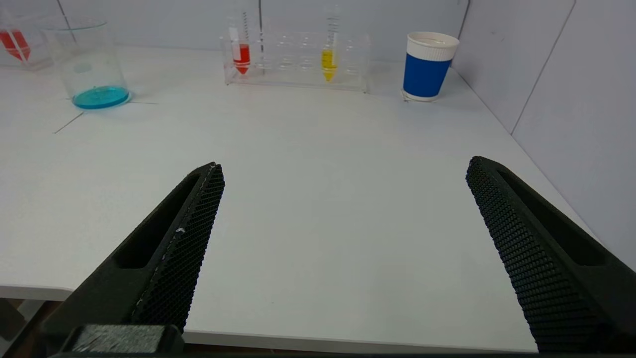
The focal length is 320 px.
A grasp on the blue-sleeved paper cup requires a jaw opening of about 62 mm.
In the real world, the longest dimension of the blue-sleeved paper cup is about 110 mm.
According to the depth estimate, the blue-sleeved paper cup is 460 mm from the camera.
